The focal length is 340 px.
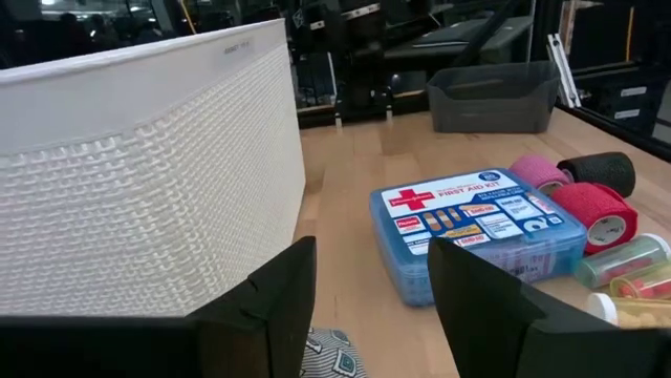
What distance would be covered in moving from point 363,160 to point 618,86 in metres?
0.655

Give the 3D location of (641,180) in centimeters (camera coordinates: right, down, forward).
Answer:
(37.2, -1.6, 41.3)

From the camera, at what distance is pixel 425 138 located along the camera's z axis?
2.134 ft

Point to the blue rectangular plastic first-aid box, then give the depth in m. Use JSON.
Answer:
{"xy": [477, 233], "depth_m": 0.288}

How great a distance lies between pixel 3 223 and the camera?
145 millimetres

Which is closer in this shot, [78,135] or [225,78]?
[78,135]

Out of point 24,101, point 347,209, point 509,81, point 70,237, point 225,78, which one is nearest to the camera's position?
point 24,101

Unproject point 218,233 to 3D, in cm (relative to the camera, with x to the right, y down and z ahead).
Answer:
(-6.9, 2.4, 19.6)

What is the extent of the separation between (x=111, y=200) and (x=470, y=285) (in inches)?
5.62

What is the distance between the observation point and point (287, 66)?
1.460ft

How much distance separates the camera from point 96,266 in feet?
0.529

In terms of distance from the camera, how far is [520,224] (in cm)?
29.2

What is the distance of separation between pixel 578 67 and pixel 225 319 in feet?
3.502

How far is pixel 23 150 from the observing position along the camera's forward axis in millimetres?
127

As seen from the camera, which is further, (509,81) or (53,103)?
(509,81)

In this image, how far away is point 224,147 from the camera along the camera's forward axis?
8.41 inches

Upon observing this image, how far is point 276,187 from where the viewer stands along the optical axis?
338mm

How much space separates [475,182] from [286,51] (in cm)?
28.6
